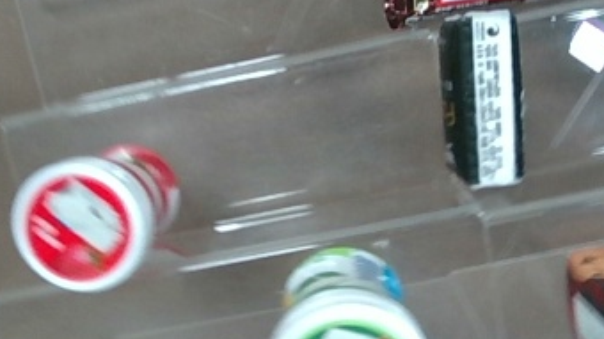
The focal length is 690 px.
Input: Any idea how wide the lid at (x=80, y=210) is?
Options: 6 centimetres | 25 centimetres | 12 centimetres
Output: 6 centimetres
Input: I want to know how far the lid at (x=80, y=210) is from the camera.
Options: 17 centimetres | 28 centimetres | 6 centimetres | 10 centimetres
Output: 28 centimetres
